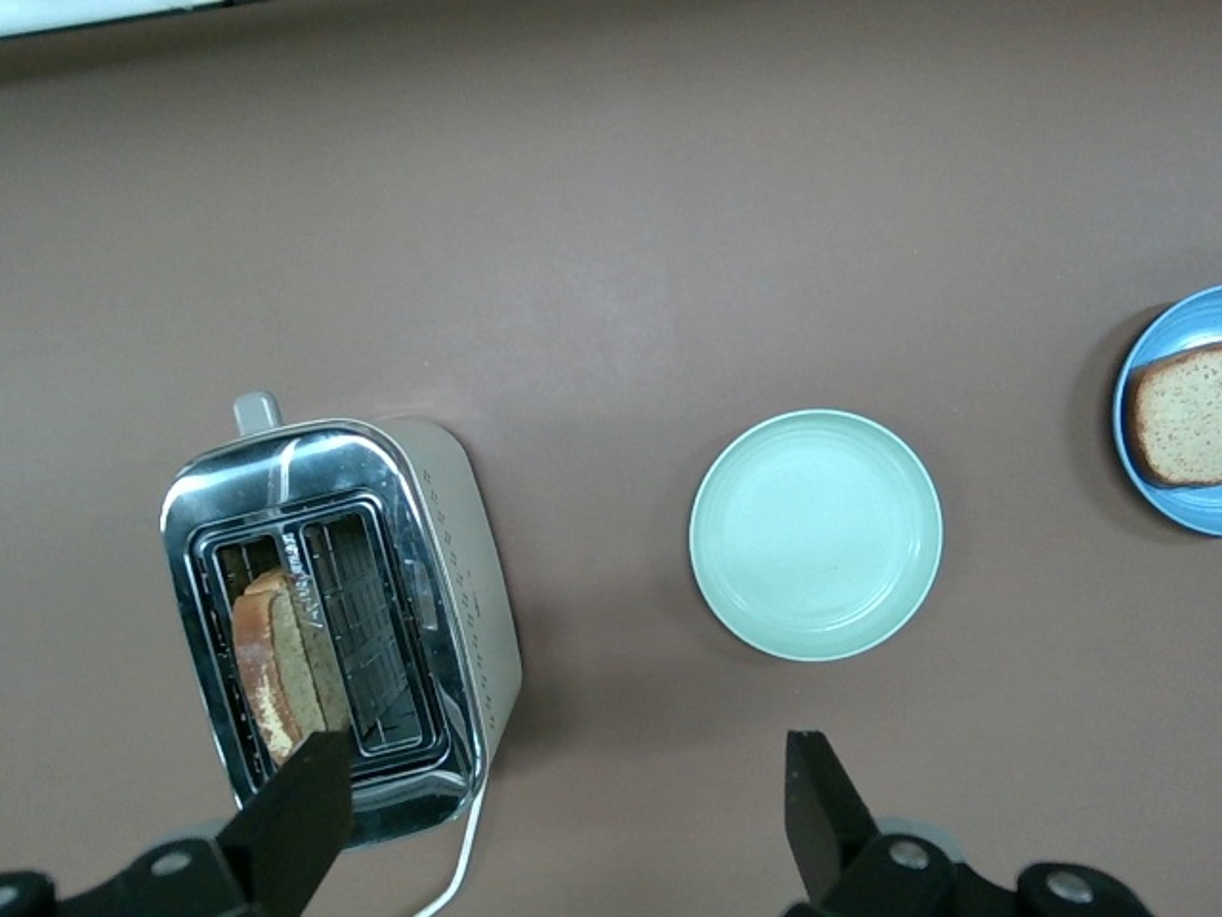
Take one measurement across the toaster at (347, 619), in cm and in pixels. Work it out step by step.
Real size ≈ 24.5 cm
Endpoints: (295, 425), (406, 834)
Size in the image = sqrt((406 - 295)^2 + (834 - 425)^2) = 424 px
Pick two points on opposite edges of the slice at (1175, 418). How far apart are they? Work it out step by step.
Real size ≈ 9.9 cm
Endpoints: (1175, 356), (1175, 484)
Size in the image = 484 - 356 = 128 px
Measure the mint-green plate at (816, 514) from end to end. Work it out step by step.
Real size ≈ 19.8 cm
Endpoints: (690, 534), (942, 534)
Size in the image = 942 - 690 = 252 px
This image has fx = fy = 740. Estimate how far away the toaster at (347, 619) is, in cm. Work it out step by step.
Depth = focal length * real size / size in the image = 740 * 24.5 / 424 = 42.8 cm
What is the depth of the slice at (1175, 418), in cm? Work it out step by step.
Depth = focal length * real size / size in the image = 740 * 9.9 / 128 = 57.2 cm
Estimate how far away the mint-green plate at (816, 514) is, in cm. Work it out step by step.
Depth = focal length * real size / size in the image = 740 * 19.8 / 252 = 58.1 cm
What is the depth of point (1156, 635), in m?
0.602
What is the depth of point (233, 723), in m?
0.421
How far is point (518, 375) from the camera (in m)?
0.592
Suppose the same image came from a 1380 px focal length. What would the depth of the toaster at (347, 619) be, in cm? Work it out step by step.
Depth = focal length * real size / size in the image = 1380 * 24.5 / 424 = 79.7 cm
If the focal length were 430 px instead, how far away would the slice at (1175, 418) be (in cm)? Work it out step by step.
Depth = focal length * real size / size in the image = 430 * 9.9 / 128 = 33.3 cm
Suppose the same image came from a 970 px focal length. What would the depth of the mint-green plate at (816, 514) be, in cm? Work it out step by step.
Depth = focal length * real size / size in the image = 970 * 19.8 / 252 = 76.2 cm
